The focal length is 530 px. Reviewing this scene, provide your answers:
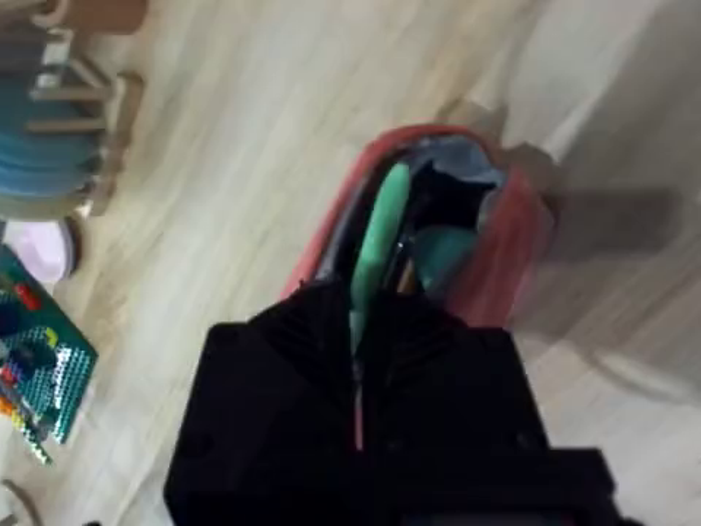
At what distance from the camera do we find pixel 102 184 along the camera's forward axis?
1.391ft

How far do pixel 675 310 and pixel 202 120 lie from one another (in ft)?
0.989

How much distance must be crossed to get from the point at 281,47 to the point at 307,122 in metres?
0.046

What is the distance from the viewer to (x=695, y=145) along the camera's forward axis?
221mm

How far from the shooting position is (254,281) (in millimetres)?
376

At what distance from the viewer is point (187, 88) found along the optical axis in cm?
36.3

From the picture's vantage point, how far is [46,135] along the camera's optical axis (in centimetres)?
35.6

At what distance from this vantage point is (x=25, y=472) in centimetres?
67.3

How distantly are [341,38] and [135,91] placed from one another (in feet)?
0.565

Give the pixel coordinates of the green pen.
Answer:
(380,233)

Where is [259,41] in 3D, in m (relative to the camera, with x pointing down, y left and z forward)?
(-0.134, 0.055, 0.323)

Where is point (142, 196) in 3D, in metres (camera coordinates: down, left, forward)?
(-0.052, 0.162, 0.416)

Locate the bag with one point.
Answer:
(506,256)

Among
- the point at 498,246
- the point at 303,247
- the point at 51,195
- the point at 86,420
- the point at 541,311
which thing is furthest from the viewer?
the point at 86,420

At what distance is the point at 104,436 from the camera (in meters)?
0.546

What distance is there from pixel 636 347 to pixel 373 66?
0.641 ft

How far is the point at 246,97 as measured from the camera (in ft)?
1.111

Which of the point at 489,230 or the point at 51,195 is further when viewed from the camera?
the point at 51,195

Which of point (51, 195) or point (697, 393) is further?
point (51, 195)
